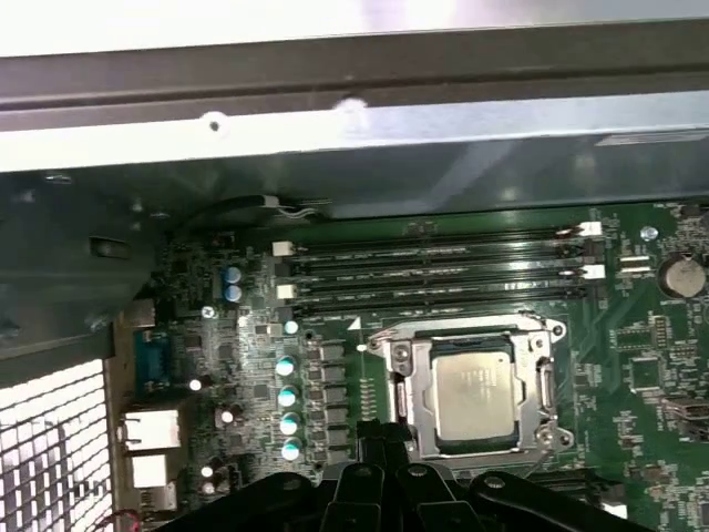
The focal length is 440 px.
**Question:** From where this photo was taken, how far away is the cpu cover at [404, 382]?
**Answer:** ~21.6 cm

**Question:** Give me the direct distance from the spot at [548, 487] to the cpu cover at [404, 382].
**Answer:** ~9.1 cm

**Question:** Find the distance between the spot at [154, 79] and the camera.
**Answer:** ~7.2 cm

**Question:** At what distance from the camera does the spot at [619, 171] appear?
**Answer:** ~15.4 cm

**Question:** Which one is farther, camera-wise: the spot at [239, 244] or the spot at [460, 495]?
**Answer:** The spot at [239, 244]

**Question:** The spot at [239, 244] and the spot at [154, 79]: distance?
**Answer:** ~15.3 cm

